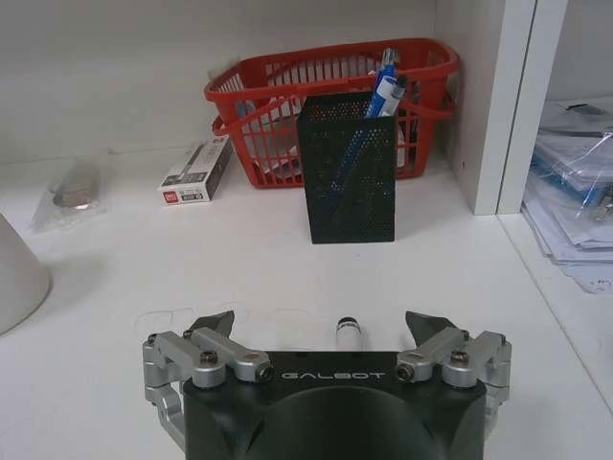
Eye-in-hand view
1. Given pixel 288,32 and the red basket @ 335,88, return the one closer to the camera.
The red basket @ 335,88 is in front.
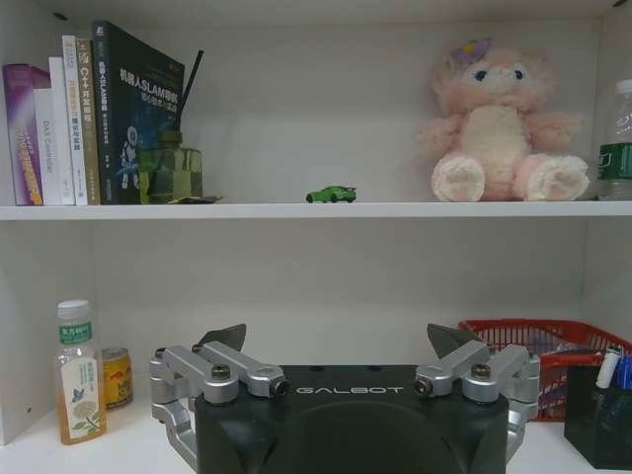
2. Given pixel 172,25 and pixel 176,206, return the one closer to the camera.
Pixel 176,206 is in front.
